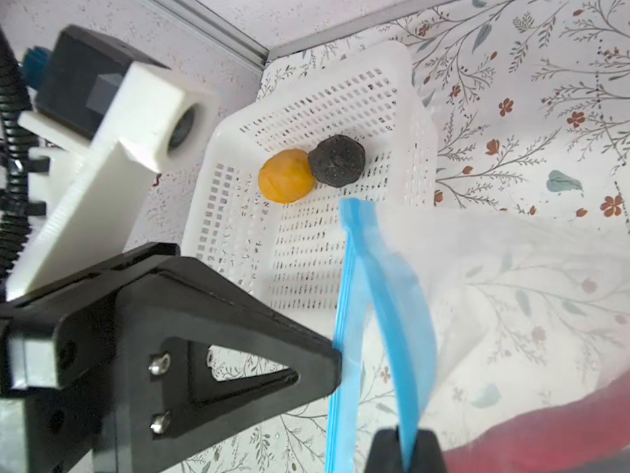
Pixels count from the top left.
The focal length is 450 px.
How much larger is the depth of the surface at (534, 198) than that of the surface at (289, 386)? 183 mm
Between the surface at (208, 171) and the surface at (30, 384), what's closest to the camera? the surface at (30, 384)
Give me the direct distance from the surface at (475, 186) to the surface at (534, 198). 62 mm
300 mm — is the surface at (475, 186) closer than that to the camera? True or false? false
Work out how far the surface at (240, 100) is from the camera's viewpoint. 879 mm
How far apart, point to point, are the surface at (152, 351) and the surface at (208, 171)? 475 mm
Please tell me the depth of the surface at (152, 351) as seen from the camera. 172 mm
